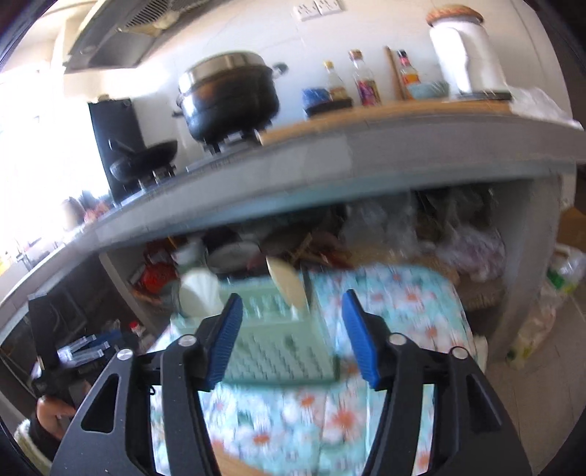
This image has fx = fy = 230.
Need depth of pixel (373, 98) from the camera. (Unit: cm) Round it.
55 centimetres.

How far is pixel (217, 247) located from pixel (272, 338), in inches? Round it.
29 inches.

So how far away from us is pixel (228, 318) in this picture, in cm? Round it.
10 centimetres.

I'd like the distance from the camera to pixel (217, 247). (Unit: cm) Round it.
91 centimetres.

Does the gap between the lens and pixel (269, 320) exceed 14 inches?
No.

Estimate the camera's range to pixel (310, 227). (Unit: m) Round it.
0.77 metres.

